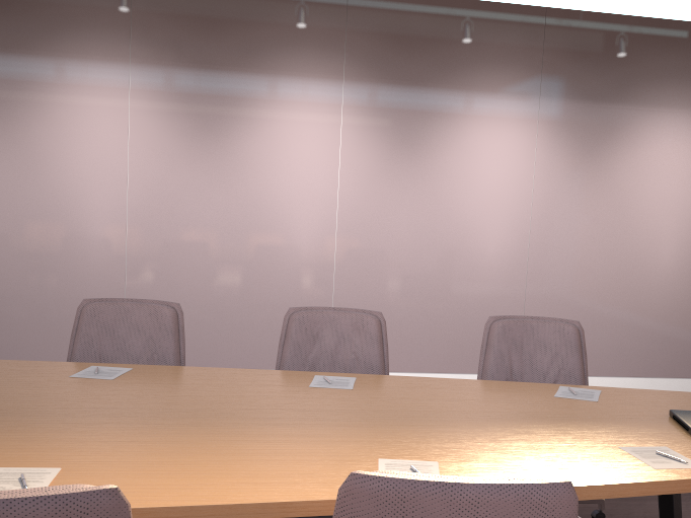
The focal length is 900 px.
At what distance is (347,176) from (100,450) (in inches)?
182

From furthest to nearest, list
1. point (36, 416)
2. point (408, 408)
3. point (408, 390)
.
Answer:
point (408, 390)
point (408, 408)
point (36, 416)

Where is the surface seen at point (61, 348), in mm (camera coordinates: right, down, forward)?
(-2104, 665, 6766)

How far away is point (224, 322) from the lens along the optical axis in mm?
6902

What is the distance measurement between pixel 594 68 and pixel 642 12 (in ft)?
2.69

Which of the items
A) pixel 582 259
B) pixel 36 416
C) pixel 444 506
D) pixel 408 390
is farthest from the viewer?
pixel 582 259

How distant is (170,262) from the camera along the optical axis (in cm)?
682

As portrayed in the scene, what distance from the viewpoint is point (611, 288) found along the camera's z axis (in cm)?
727

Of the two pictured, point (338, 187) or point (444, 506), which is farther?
point (338, 187)

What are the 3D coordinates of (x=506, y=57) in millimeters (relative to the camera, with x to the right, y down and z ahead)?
(1251, -1565, 7021)

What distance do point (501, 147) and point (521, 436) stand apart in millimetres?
4510

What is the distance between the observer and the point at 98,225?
6735 millimetres

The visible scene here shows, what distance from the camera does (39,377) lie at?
3.41 metres

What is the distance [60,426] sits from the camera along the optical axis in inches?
108

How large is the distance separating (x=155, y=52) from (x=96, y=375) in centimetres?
377

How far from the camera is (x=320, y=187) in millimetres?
6917

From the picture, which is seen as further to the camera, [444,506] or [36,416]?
[36,416]

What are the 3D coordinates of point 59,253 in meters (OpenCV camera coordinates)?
(-2.09, -0.03, 6.72)

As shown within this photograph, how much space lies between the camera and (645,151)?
7.22 m

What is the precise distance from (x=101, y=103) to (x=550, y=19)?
11.4 feet

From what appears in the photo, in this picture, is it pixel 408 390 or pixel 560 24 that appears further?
pixel 560 24

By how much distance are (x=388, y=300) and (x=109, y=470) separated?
4.82 meters

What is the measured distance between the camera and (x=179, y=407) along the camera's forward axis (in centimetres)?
305
